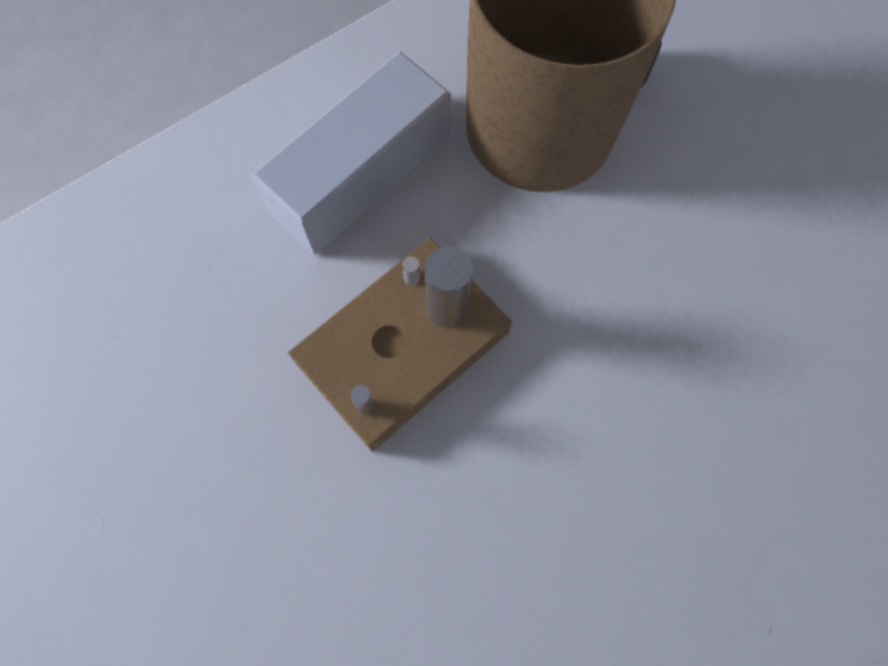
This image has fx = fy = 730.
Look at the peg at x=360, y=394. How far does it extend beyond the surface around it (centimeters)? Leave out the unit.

2

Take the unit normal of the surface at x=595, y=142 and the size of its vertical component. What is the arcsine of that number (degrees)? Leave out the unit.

1

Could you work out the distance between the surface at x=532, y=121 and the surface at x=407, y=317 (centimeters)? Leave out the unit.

9

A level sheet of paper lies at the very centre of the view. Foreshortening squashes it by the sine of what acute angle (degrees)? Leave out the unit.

72

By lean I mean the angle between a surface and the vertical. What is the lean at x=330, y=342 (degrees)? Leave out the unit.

90

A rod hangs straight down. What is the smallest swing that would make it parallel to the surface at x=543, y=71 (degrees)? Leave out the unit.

0

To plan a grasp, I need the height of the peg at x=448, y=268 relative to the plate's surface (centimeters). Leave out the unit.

4

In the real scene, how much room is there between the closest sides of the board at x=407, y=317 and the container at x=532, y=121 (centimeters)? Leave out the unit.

5

